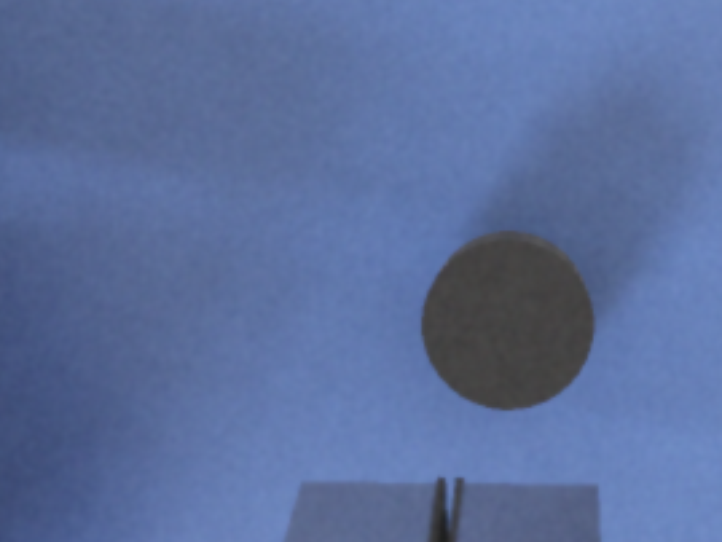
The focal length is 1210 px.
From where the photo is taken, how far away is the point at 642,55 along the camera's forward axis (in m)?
0.204

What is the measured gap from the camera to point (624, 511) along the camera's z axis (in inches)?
8.42

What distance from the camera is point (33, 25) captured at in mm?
217

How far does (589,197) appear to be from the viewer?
0.208 m

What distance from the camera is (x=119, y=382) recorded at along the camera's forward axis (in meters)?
0.223

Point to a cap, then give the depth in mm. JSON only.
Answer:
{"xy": [508, 320], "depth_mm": 196}

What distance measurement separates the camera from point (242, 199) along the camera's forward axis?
0.216m

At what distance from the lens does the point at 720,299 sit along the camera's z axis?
8.14 inches
